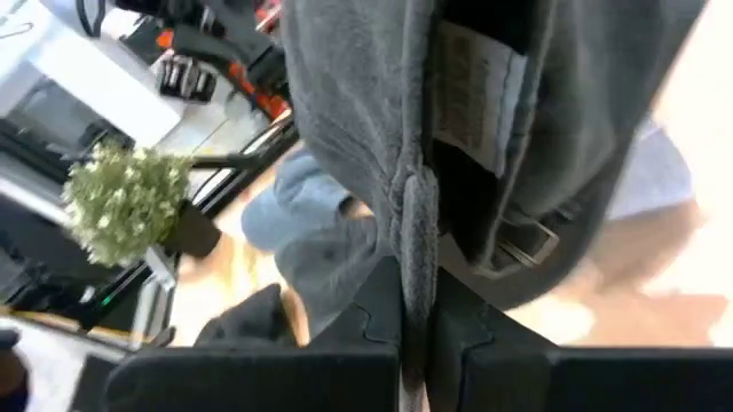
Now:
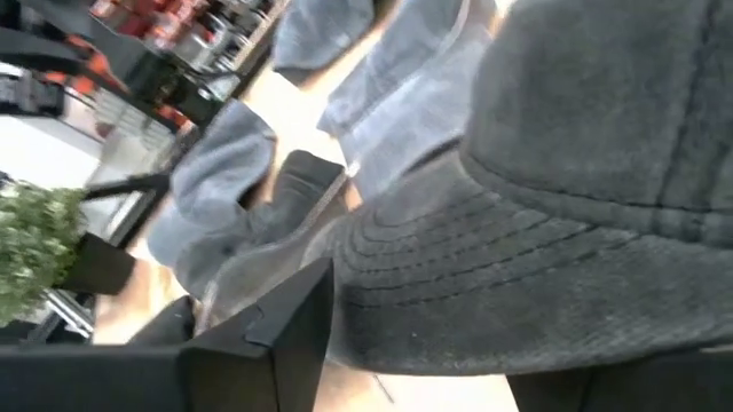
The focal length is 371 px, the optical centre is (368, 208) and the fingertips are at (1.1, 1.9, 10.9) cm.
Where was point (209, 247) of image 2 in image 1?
[311, 247]
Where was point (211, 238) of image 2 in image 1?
[313, 239]
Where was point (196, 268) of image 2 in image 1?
[302, 266]
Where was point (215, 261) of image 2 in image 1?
[319, 263]
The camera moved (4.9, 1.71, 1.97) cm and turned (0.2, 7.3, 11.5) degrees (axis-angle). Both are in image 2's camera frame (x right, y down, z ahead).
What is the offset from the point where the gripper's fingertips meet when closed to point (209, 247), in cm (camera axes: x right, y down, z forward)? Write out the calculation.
In image 1: (311, 247)
Lens distortion: small
Without the rotation = (311, 247) rotated by (-0.2, -7.3, -11.5) degrees = (271, 265)
Disparity in x = 271 - 209 = 62 px
Pixels from centre = 271 - 368 = -97 px
Depth = (focal length · move right - pixels from centre · move ahead) / disparity = (371 · 4.9 - (-97) · 1.97) / 62 = (1817.9 - (-191.09)) / 62 = 2008.99 / 62 = 32.4 cm
Right of the camera = (x - centre x) · depth / focal length = (209 - 368) · 32.4 / 371 = -13.9 cm
Down from the camera = (y - centre y) · depth / focal length = (247 - 208) · 32.4 / 371 = 3.4 cm
Offset = (right, down, depth) - fingertips = (-13.9, 3.4, 32.4) - (1.1, 1.9, 10.9) = (-15.0, 1.5, 21.5) cm
Is that point where the fingertips would close? no
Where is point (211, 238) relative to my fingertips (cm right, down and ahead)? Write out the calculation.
In image 1: (313, 239)
Lens distortion: small
Without the rotation = (313, 239) rotated by (-0.2, -7.3, -11.5) degrees = (272, 257)
Disparity in x = 272 - 211 = 61 px
Pixels from centre = 272 - 368 = -96 px
Depth = (focal length · move right - pixels from centre · move ahead) / disparity = (371 · 4.9 - (-96) · 1.97) / 61 = (1817.9 - (-189.12)) / 61 = 2007.02 / 61 = 32.9 cm
Right of the camera = (x - centre x) · depth / focal length = (211 - 368) · 32.9 / 371 = -13.9 cm
Down from the camera = (y - centre y) · depth / focal length = (238 - 208) · 32.9 / 371 = 2.7 cm
Offset = (right, down, depth) - fingertips = (-13.9, 2.7, 32.9) - (1.1, 1.9, 10.9) = (-15.0, 0.8, 22.0) cm
Is that point where the fingertips would close? no
